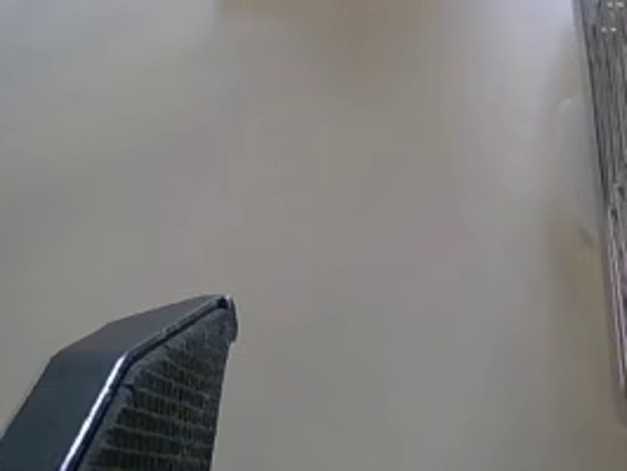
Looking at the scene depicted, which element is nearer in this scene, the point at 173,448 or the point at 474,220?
the point at 173,448

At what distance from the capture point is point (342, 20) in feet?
1.138

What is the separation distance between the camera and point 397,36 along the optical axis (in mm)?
340

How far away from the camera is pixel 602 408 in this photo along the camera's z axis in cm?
24.4

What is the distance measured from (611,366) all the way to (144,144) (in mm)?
166

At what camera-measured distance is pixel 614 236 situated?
265mm

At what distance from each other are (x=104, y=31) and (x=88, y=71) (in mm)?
21

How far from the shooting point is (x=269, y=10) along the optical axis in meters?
0.352

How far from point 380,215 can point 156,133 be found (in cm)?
8.3

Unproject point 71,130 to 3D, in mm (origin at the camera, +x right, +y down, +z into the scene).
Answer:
(-80, -35, 323)

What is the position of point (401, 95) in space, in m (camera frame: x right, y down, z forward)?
(0.031, -0.048, 0.321)

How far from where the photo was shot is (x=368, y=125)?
314 mm

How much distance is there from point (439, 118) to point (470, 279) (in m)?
0.067

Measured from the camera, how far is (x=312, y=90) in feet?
1.069

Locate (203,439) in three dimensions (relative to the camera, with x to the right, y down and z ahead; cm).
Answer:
(-1.1, 2.0, 9.2)

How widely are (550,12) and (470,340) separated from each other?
0.147 m

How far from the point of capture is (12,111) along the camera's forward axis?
33.0cm

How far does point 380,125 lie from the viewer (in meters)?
0.313

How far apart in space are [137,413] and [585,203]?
9.36 inches
